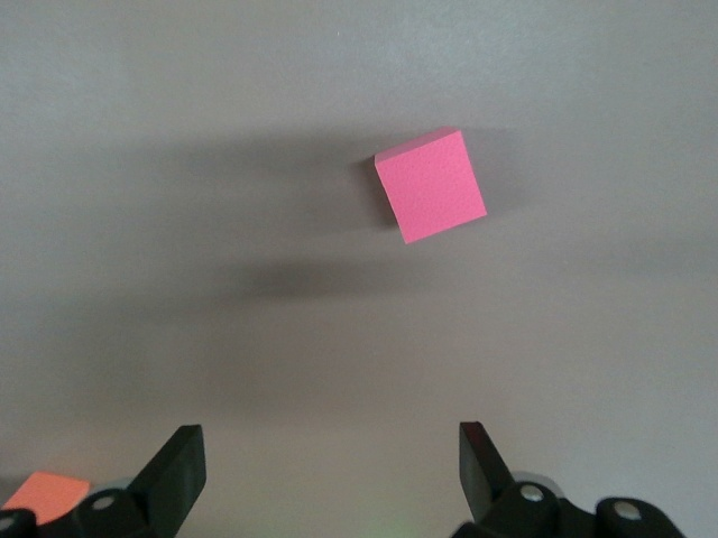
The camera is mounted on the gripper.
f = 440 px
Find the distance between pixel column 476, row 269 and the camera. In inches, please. 15 inches.
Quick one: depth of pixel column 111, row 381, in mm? 434 millimetres.
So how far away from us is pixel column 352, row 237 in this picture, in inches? 14 inches.
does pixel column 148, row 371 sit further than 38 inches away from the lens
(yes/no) No.
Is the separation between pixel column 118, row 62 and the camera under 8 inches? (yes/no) No.
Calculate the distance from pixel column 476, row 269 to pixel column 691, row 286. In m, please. 0.18 metres.
